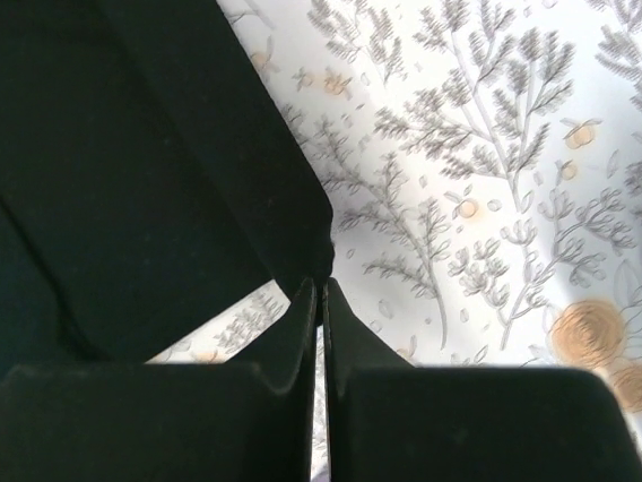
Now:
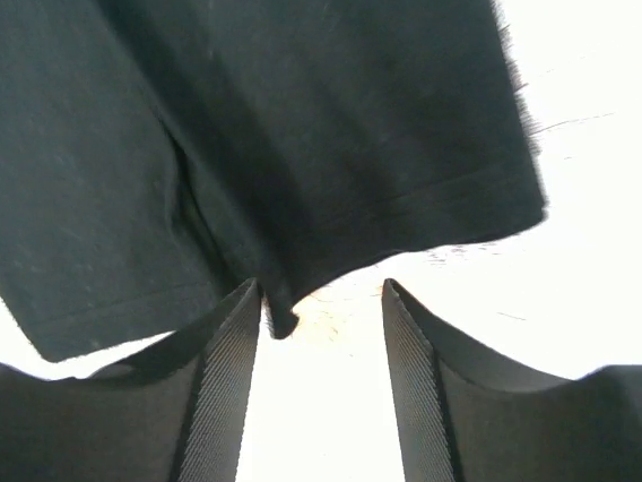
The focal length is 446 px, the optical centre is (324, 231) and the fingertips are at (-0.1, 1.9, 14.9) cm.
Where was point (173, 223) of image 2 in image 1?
[58, 340]
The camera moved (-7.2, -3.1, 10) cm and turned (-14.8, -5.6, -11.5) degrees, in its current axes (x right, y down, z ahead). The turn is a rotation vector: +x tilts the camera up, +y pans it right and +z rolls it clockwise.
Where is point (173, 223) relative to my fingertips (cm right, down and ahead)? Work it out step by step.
Match in image 1: (58, 340)
Lens distortion: too large to triangulate
Depth ≈ 16.9 cm
Right of the camera = (x - centre x) × depth / focal length = (173 - 324) × 16.9 / 446 = -5.7 cm
Down from the camera = (y - centre y) × depth / focal length = (223 - 231) × 16.9 / 446 = -0.3 cm
Offset = (right, down, depth) - fingertips = (-5.7, -0.3, 16.9) - (-0.1, 1.9, 14.9) = (-5.6, -2.2, 2.0) cm
Between the fingers? no
